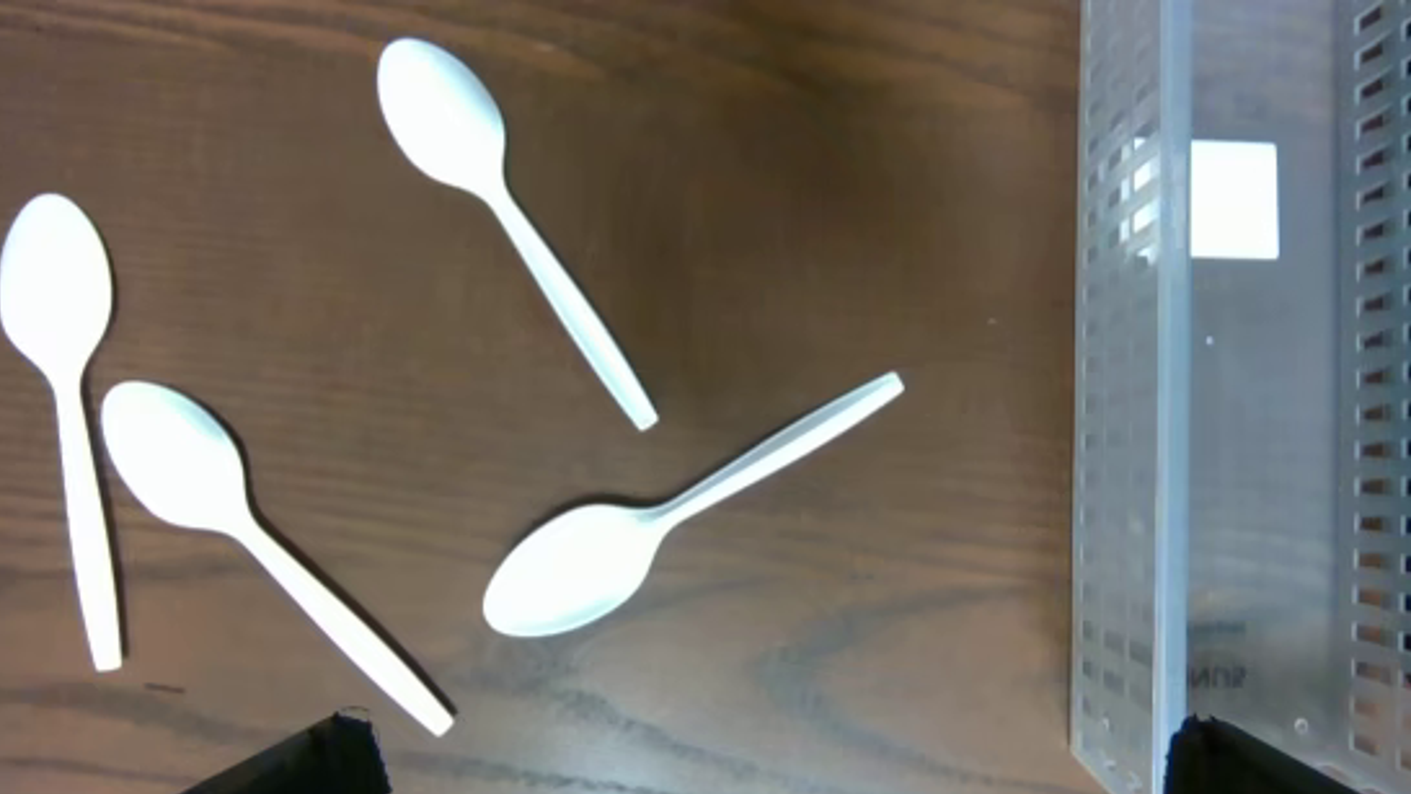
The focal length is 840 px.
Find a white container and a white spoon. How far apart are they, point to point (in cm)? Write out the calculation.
White container: at (1332, 347), depth ≈ 32.1 cm
White spoon: at (171, 443), depth ≈ 29.5 cm
Offset across the image ≈ 43.1 cm
Depth offset = 32.1 − 29.5 = 2.6 cm
Straight-line distance = √(offset across the image² + depth offset²) = √(43.1² + 2.6²) = 43.2 cm
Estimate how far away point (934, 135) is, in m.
0.315
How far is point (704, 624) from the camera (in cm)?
30.6
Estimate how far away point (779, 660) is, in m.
0.307
